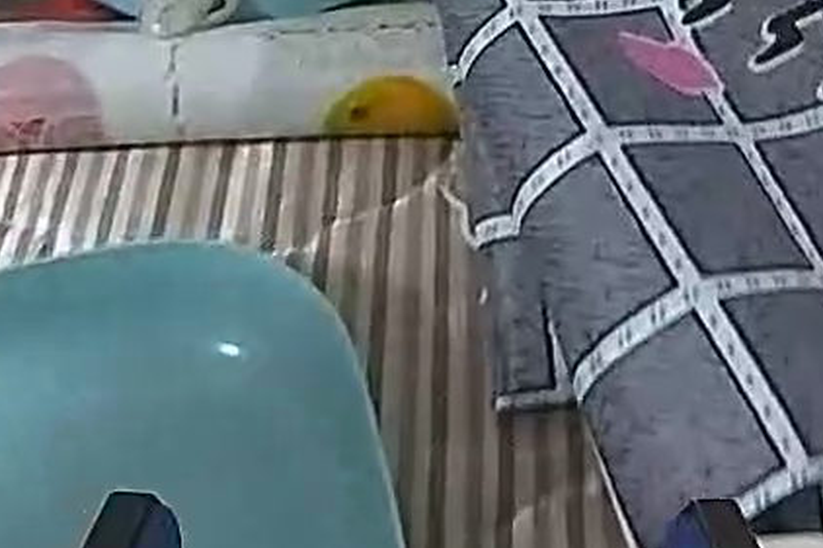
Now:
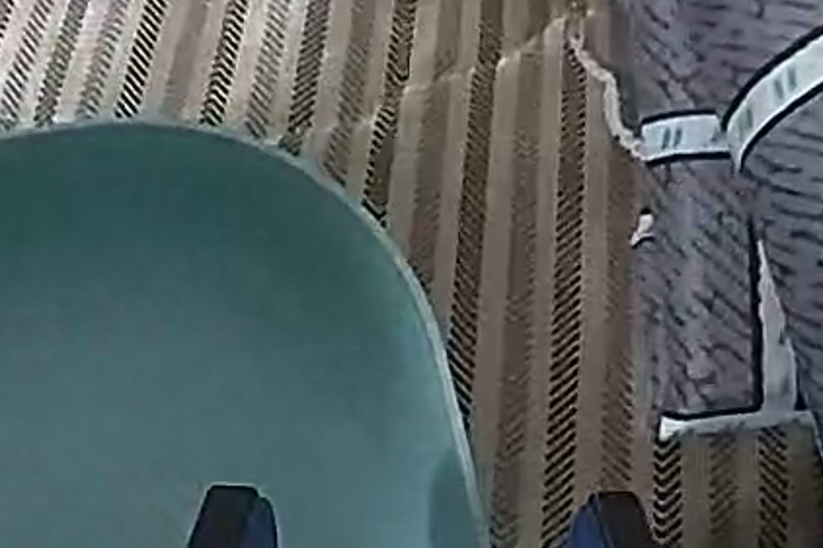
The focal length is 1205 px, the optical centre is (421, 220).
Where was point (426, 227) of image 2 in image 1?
[351, 304]
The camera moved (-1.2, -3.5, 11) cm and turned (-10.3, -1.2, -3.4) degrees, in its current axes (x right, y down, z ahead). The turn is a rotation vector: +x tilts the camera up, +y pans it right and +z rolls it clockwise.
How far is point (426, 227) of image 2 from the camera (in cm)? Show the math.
Match in image 1: (351, 304)
Lens distortion: small
Corrected for the turn = (351, 304) rotated by (10.3, 1.2, 3.4) degrees = (378, 83)
Disparity in y = 83 - 227 = -144 px
Pixels from centre = 83 - 220 = -137 px
Depth = (focal length × move down - pixels from centre × move ahead) / disparity = (1205 × (-3.5) - (-137) × 11) / (-144) = (-4217.5 - (-1507)) / (-144) = -2710.5 / (-144) = 18.8 cm
